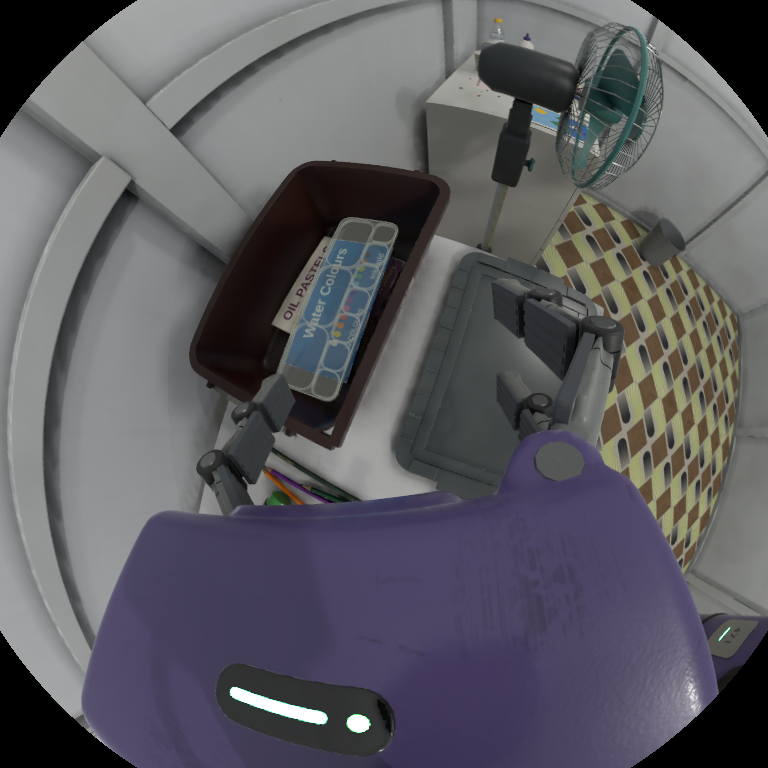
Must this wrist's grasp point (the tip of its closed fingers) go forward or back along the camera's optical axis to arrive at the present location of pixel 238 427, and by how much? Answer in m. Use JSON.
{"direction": "back", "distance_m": 0.035}

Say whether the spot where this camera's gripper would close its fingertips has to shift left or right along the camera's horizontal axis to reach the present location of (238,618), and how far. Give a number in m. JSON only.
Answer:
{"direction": "left", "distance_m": 0.019}

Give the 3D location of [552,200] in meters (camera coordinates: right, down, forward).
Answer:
(0.542, -0.591, 0.630)

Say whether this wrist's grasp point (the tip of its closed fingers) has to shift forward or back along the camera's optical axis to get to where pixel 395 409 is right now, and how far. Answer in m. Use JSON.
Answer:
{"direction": "forward", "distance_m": 0.194}

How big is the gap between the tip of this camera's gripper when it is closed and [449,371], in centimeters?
19.2

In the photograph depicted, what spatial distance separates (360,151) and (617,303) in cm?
146.2

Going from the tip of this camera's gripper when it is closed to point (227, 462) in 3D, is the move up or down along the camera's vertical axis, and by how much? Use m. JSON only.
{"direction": "down", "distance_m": 0.040}

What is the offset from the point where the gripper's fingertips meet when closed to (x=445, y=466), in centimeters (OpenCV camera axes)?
(7.0, 10.5, 16.4)

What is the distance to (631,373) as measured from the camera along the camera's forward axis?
1.024 metres

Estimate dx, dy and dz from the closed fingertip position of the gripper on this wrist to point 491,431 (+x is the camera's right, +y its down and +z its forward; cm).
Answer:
(12.6, 6.4, 16.3)

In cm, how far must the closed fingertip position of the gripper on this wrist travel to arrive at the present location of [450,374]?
19.2

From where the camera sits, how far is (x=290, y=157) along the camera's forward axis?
0.990ft

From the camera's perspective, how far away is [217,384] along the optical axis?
0.804ft

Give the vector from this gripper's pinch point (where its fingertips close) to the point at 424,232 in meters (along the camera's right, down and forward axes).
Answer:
(0.036, -0.135, 0.083)

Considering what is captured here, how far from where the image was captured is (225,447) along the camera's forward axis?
0.104 m

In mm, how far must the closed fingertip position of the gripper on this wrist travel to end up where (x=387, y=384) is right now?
200

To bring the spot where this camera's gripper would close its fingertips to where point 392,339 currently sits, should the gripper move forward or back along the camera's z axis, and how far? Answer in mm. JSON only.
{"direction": "forward", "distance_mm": 205}

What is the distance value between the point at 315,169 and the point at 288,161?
0.091m

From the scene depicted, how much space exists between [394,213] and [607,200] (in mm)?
1923

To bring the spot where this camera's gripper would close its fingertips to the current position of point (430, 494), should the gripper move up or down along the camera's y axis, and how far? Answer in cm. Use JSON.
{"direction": "down", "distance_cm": 2.5}
